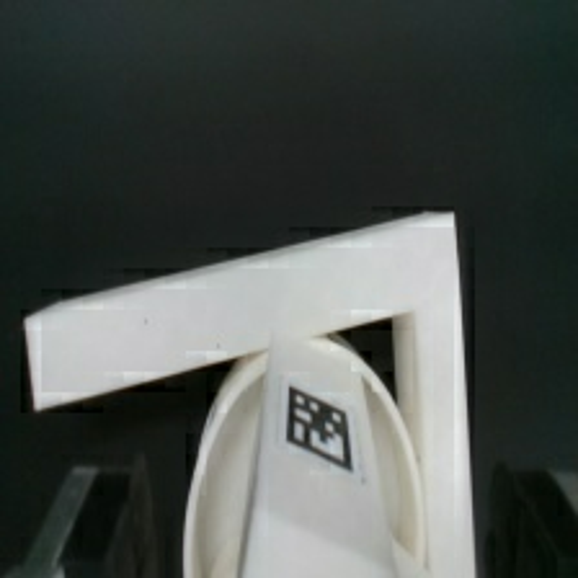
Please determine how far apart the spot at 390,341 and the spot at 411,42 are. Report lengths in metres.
0.081
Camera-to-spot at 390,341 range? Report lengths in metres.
0.194
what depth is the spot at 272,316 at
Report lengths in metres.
0.162
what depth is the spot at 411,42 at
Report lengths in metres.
0.194
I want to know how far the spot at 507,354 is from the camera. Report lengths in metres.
0.208
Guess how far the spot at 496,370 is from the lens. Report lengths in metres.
0.208
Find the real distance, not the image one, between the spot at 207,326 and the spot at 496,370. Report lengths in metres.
0.146
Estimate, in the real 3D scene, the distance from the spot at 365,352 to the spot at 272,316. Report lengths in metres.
0.054
